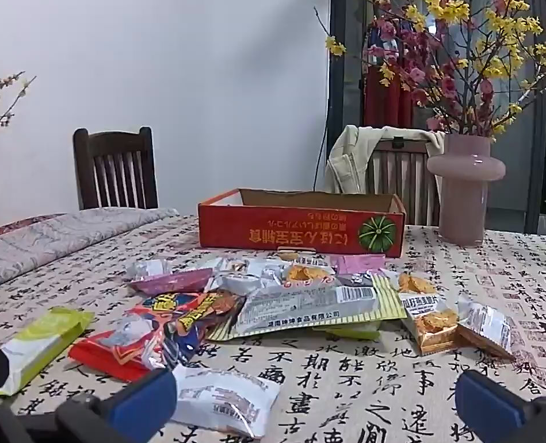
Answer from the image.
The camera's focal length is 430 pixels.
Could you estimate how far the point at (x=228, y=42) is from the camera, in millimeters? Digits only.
2109
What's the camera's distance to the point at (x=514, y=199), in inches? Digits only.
87.2
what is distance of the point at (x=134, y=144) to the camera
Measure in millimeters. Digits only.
1437
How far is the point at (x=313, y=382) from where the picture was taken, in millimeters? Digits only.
297
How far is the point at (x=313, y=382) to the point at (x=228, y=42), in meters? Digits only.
2.117
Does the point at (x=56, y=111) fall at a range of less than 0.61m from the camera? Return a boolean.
false
